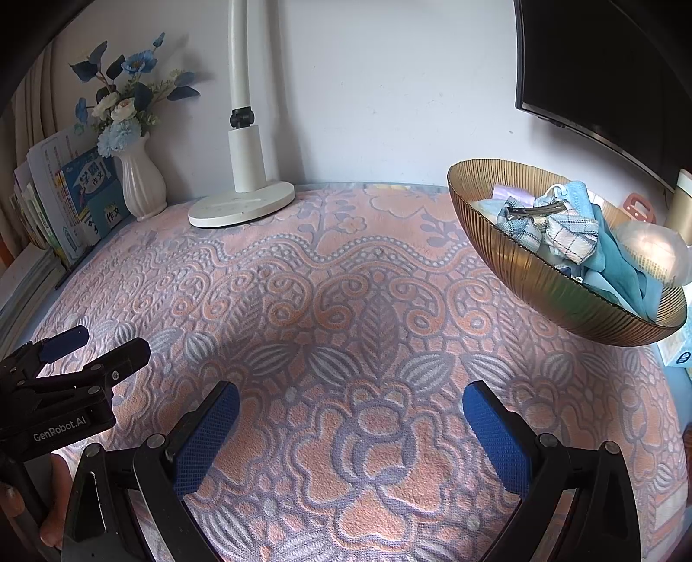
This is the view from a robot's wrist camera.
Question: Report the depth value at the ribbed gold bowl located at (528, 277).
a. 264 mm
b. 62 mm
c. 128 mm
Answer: c. 128 mm

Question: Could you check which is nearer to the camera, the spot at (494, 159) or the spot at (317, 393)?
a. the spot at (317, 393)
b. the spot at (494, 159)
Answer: a. the spot at (317, 393)

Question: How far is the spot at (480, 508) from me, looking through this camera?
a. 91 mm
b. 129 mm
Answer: a. 91 mm

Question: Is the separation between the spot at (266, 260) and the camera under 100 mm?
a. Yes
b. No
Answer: b. No

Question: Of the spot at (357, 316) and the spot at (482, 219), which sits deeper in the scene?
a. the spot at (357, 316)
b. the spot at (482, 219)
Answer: a. the spot at (357, 316)

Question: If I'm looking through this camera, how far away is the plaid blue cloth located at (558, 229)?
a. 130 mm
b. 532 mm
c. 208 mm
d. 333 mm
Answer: a. 130 mm

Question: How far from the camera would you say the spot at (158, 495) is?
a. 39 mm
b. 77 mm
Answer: a. 39 mm

